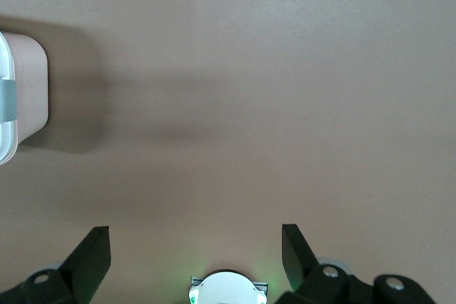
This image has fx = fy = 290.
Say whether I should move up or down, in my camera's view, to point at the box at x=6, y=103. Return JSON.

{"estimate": "up"}

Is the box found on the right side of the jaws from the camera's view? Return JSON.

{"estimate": false}

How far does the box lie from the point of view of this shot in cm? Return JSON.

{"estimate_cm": 44}

